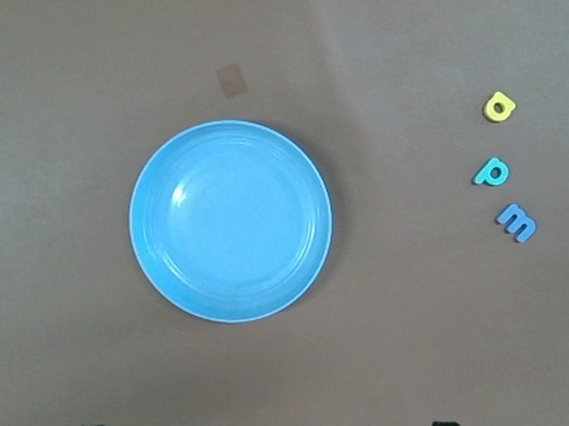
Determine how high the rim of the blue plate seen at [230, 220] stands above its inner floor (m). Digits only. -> 0.016
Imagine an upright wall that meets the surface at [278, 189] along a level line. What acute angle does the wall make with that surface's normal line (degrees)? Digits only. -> 3
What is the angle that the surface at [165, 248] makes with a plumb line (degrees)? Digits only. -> 70
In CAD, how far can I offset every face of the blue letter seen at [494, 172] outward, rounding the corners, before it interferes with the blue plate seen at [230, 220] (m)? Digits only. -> 0.146
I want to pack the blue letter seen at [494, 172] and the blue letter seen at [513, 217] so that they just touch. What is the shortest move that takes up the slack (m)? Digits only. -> 0.023
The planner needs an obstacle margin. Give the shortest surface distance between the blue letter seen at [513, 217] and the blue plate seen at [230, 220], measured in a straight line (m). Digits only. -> 0.168
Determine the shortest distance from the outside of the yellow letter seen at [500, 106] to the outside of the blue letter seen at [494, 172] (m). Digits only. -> 0.036
